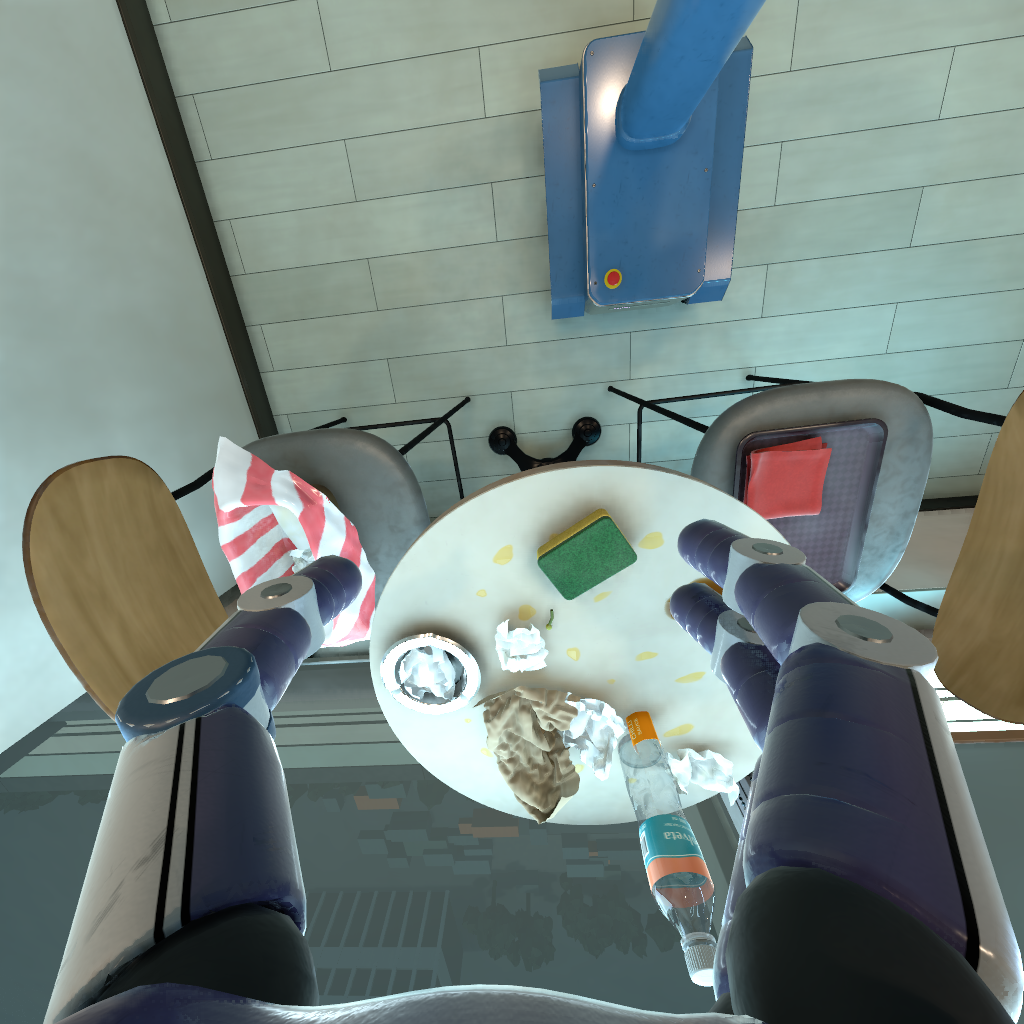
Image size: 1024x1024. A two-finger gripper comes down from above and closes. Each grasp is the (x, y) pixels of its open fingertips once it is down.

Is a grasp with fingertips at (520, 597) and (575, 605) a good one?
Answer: No

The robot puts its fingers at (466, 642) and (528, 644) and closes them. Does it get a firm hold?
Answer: No

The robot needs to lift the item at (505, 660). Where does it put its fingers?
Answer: [[487, 627], [550, 633]]

